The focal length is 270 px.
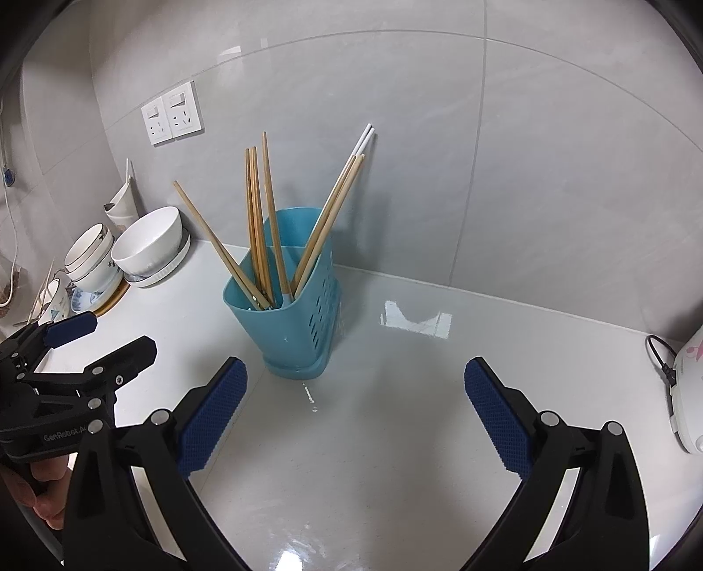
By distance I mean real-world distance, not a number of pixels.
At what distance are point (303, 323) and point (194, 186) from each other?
1.222 ft

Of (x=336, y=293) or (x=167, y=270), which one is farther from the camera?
(x=167, y=270)

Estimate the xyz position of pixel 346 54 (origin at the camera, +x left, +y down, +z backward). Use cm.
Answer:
(1.2, -24.0, -20.5)

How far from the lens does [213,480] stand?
214 mm

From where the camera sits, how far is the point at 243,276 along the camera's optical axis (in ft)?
0.814

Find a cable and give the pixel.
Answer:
(670, 375)

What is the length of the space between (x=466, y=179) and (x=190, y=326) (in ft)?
1.426

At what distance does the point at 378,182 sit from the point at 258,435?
0.327m

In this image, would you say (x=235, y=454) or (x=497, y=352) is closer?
(x=235, y=454)

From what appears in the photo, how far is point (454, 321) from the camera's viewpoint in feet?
1.153

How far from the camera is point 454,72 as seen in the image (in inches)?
7.42

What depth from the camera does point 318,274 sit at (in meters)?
0.260

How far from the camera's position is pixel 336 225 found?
1.241 feet

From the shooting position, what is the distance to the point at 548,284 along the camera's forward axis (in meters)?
0.318

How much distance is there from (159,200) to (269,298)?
1.504 feet

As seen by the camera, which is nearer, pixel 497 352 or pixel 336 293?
pixel 497 352

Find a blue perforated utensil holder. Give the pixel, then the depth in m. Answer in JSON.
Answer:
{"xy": [290, 325], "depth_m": 0.231}

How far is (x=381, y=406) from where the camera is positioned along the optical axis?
28.0 centimetres

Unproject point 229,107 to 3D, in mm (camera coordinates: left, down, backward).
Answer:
(176, -245, -282)
